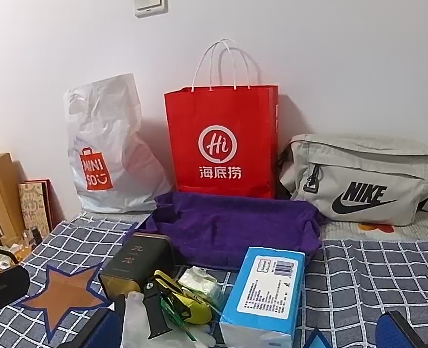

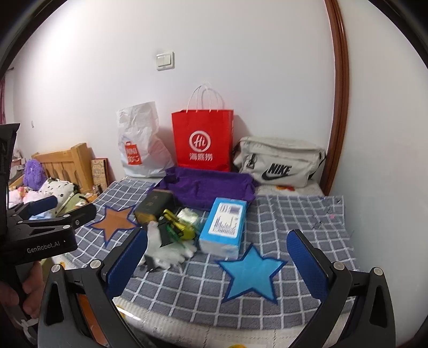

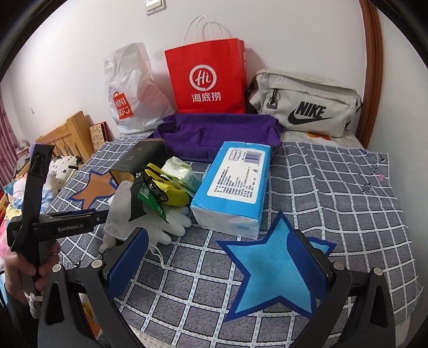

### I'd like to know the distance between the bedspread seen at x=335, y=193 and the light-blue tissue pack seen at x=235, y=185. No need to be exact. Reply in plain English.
Between the bedspread seen at x=335, y=193 and the light-blue tissue pack seen at x=235, y=185, the distance is 19 centimeters.

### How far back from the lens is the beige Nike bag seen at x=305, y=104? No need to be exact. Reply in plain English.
In this image, the depth of the beige Nike bag seen at x=305, y=104 is roughly 38 centimeters.

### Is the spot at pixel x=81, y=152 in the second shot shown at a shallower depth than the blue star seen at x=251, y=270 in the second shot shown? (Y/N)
N.

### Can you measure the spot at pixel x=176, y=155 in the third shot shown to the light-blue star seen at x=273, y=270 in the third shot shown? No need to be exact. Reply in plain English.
Taking depth into account, the spot at pixel x=176, y=155 in the third shot shown and the light-blue star seen at x=273, y=270 in the third shot shown are 30 centimeters apart.

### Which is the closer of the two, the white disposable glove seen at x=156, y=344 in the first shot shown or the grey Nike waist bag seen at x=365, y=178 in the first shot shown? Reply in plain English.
Between the white disposable glove seen at x=156, y=344 in the first shot shown and the grey Nike waist bag seen at x=365, y=178 in the first shot shown, the lens is nearest to the white disposable glove.

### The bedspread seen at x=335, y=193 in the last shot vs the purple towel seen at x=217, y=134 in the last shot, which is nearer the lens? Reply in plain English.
Between the bedspread seen at x=335, y=193 in the last shot and the purple towel seen at x=217, y=134 in the last shot, the one closer to the camera is the bedspread.

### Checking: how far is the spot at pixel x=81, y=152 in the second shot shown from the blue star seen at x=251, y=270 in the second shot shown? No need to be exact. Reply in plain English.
As the crow flies, the spot at pixel x=81, y=152 in the second shot shown to the blue star seen at x=251, y=270 in the second shot shown is 115 centimeters.

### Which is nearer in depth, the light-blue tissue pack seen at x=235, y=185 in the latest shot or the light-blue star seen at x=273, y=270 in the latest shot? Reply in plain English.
Of the light-blue star seen at x=273, y=270 in the latest shot and the light-blue tissue pack seen at x=235, y=185 in the latest shot, the one nearer the lens is the light-blue star.

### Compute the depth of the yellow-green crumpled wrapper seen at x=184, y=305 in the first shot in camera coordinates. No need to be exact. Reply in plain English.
From the lens, the yellow-green crumpled wrapper seen at x=184, y=305 in the first shot is about 35 centimeters away.

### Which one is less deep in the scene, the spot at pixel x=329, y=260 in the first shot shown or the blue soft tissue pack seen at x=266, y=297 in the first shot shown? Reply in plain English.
The spot at pixel x=329, y=260 in the first shot shown and the blue soft tissue pack seen at x=266, y=297 in the first shot shown differ in depth, and the closer of them is the blue soft tissue pack seen at x=266, y=297 in the first shot shown.

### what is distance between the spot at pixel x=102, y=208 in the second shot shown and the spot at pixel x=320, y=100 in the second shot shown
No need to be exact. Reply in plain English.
distance from the spot at pixel x=102, y=208 in the second shot shown to the spot at pixel x=320, y=100 in the second shot shown is roughly 101 centimeters

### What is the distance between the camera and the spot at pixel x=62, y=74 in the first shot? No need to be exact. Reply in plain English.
The depth of the spot at pixel x=62, y=74 in the first shot is 82 centimeters.

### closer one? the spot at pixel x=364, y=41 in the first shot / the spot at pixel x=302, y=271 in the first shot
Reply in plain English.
Between the spot at pixel x=364, y=41 in the first shot and the spot at pixel x=302, y=271 in the first shot, the lens is nearest to the spot at pixel x=302, y=271 in the first shot.

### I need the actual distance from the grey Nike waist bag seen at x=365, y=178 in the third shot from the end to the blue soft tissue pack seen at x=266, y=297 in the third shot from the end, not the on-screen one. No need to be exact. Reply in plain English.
As the crow flies, the grey Nike waist bag seen at x=365, y=178 in the third shot from the end to the blue soft tissue pack seen at x=266, y=297 in the third shot from the end is 36 centimeters.

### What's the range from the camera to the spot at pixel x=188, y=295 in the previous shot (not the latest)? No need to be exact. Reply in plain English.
The distance between the camera and the spot at pixel x=188, y=295 in the previous shot (not the latest) comes out to 27 centimeters.

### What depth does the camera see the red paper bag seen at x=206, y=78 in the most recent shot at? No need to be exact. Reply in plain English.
Looking through the camera, the red paper bag seen at x=206, y=78 in the most recent shot is about 42 centimeters away.

